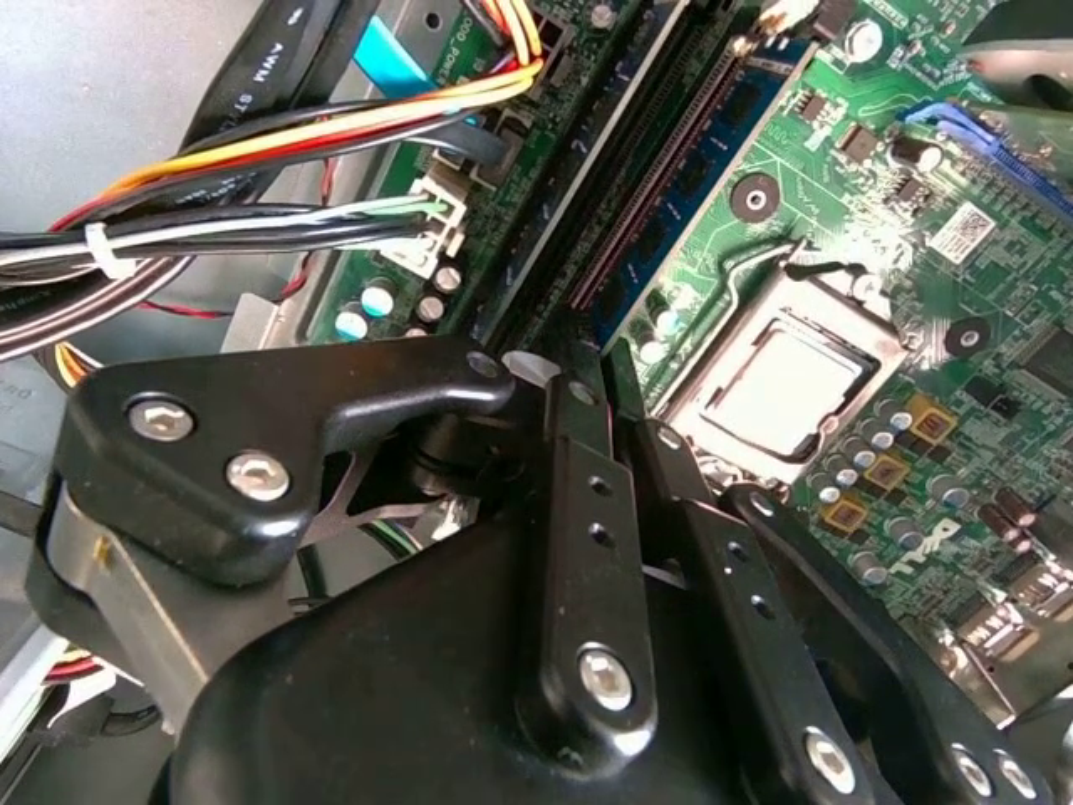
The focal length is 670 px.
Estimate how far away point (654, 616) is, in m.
0.087
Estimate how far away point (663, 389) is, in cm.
18.4
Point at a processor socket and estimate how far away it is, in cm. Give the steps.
Position in the image: (773, 389)
Opposite edges: (717, 456), (850, 300)
Apparent size = sqrt((850 - 717)^2 + (456 - 300)^2) = 205 px
Physical size: about 5.5 cm
Distance from the camera = focal length * physical size / apparent size = 670 * 5.5 / 205 = 18.0 cm
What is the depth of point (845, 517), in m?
0.202
